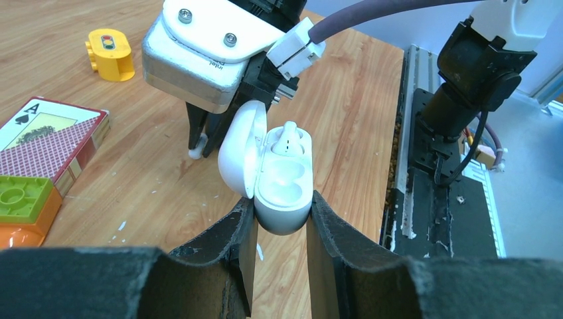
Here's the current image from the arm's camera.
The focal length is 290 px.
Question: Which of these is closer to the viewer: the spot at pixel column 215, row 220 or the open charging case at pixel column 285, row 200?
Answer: the open charging case at pixel column 285, row 200

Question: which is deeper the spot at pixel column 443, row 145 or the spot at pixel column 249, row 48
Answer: the spot at pixel column 443, row 145

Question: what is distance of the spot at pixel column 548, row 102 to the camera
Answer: about 607mm

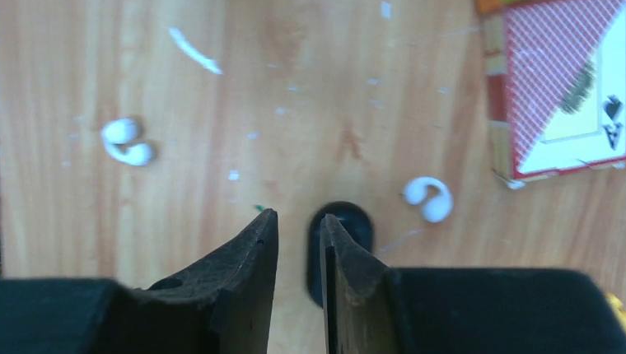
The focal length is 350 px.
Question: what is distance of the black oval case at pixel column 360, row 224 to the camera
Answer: about 195mm

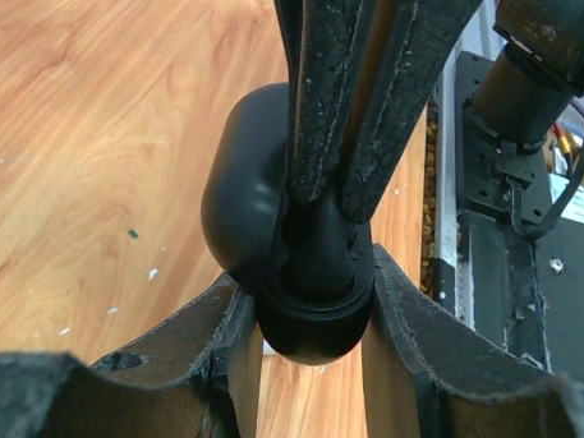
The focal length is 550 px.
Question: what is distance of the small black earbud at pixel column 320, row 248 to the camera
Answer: about 101mm

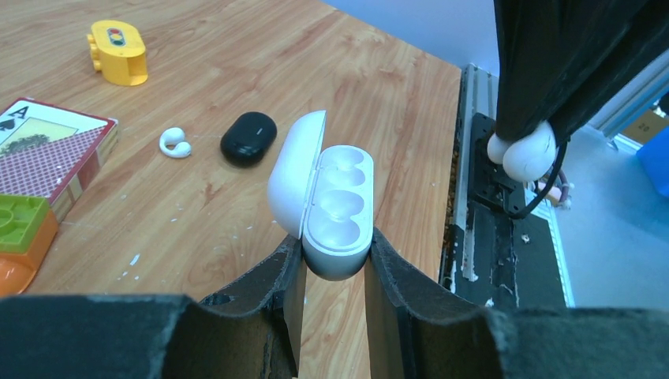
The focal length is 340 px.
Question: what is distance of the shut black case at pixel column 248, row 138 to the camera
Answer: about 295mm

